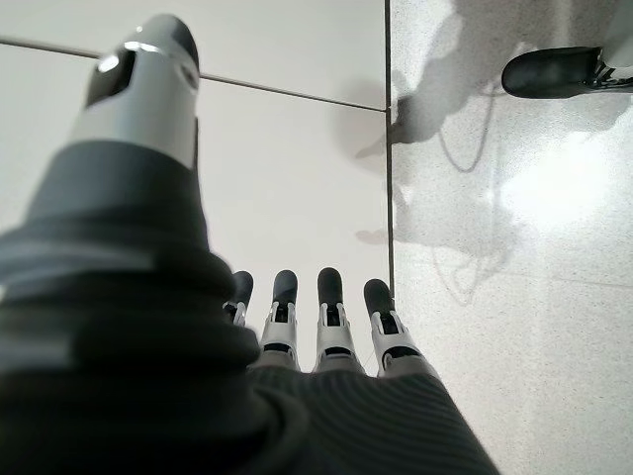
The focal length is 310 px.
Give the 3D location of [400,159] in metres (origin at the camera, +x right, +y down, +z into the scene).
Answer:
(0.213, -0.121, 0.620)

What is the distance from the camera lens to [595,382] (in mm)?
557

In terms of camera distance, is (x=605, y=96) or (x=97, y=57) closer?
(x=97, y=57)

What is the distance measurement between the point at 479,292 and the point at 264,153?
549 mm

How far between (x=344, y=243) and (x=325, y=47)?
0.773ft

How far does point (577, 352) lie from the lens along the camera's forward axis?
561mm

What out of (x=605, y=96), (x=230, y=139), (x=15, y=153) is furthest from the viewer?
(x=605, y=96)

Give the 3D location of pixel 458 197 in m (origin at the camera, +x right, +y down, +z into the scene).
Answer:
(0.310, -0.043, 0.587)

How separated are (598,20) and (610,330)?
49.7 cm

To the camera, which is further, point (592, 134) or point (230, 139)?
point (592, 134)

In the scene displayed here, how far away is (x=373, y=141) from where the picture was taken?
1.566 feet

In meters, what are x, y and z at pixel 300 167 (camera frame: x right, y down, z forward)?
(0.006, -0.055, 0.321)

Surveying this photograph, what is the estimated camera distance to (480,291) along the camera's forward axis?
60.8 cm

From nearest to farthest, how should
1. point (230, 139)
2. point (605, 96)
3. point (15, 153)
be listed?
point (15, 153), point (230, 139), point (605, 96)

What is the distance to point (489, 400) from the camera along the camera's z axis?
640 mm

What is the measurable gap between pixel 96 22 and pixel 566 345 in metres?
0.788

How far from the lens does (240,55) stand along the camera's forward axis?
249mm

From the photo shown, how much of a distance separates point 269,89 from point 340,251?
0.218m

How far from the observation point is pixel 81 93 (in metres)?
0.163

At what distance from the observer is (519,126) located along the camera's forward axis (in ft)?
1.728

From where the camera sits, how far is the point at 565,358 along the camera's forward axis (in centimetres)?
57.1

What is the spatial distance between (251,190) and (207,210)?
0.049 meters

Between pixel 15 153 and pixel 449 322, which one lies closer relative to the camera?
pixel 15 153
